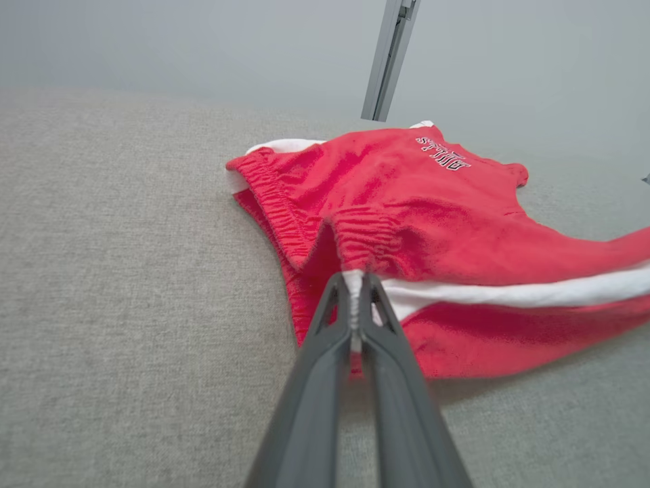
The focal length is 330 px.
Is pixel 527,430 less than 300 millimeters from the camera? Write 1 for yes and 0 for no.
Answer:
1
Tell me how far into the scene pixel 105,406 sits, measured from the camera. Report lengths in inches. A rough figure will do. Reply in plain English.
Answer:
The distance from the camera to pixel 105,406 is 5 inches.
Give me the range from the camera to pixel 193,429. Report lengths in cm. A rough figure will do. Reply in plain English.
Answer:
The camera sees pixel 193,429 at a depth of 13 centimeters.
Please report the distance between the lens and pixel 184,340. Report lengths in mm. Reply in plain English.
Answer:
Along the camera's viewing axis, pixel 184,340 is 158 millimeters out.
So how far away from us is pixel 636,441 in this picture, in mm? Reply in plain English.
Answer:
Pixel 636,441 is at a depth of 153 millimeters.
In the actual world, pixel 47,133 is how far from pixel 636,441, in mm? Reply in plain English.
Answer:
Taking depth into account, pixel 47,133 and pixel 636,441 are 447 millimeters apart.
